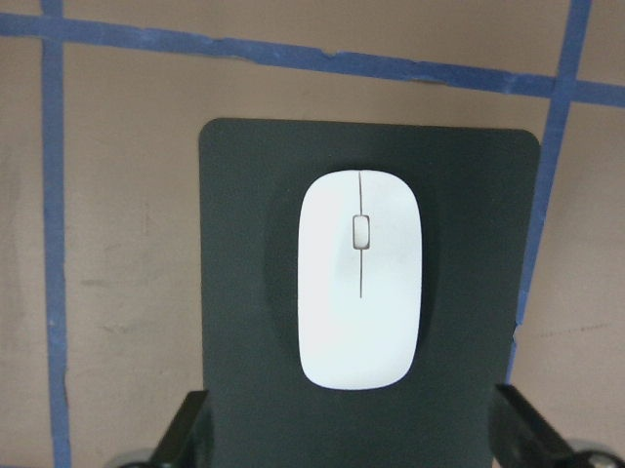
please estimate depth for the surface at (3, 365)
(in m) About 0.256 m from the camera.
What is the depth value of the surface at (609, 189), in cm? The depth is 25.0 cm.
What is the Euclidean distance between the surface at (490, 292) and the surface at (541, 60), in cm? The distance is about 12.6 cm.
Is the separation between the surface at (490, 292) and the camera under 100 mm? no
